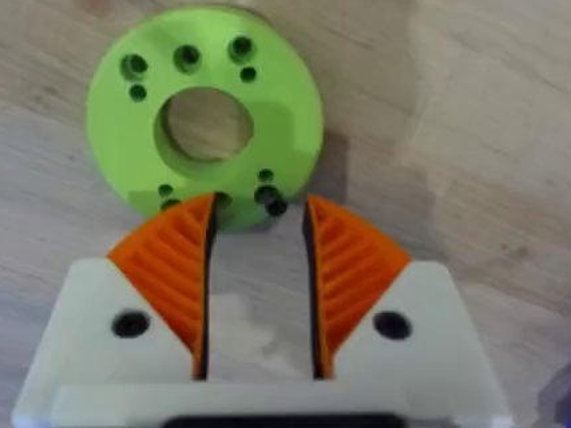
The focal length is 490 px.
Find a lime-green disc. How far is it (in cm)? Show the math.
Location: (211, 46)
Edge pixels: (90, 92), (321, 136)
Size in pixels = √((321 − 90)² + (136 − 92)²) = 235 px
Physical size ≈ 8.7 cm
Depth = focal length × physical size / size in pixels = 490 × 8.7 / 235 = 18.1 cm
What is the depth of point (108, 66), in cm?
17.3
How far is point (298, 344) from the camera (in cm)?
25.7
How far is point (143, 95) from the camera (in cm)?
18.1
